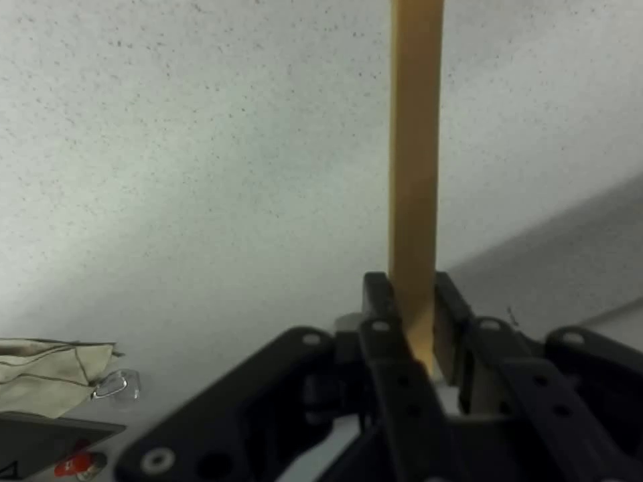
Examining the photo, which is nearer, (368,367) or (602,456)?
(602,456)

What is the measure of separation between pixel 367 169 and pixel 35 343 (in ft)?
1.327

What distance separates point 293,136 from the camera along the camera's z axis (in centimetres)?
37.1

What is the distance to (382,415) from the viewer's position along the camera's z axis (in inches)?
3.47

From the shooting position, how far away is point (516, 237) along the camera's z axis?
1.811 ft

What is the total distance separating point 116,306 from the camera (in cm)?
50.9

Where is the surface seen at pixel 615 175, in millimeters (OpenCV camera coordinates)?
(291, -65, 493)

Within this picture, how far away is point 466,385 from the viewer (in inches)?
5.11

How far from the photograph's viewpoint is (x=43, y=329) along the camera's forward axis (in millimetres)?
516

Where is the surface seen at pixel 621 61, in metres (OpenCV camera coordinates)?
(0.227, -0.136, 0.376)

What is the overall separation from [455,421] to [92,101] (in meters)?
0.305

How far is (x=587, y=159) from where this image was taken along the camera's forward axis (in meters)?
0.466

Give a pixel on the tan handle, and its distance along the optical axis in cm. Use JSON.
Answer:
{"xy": [416, 133], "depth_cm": 14.1}

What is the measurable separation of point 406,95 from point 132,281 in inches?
16.10

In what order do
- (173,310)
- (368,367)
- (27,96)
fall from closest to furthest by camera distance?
(368,367), (27,96), (173,310)

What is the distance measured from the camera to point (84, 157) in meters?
0.347

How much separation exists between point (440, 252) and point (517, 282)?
0.099 meters

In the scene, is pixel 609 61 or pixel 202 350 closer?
pixel 609 61
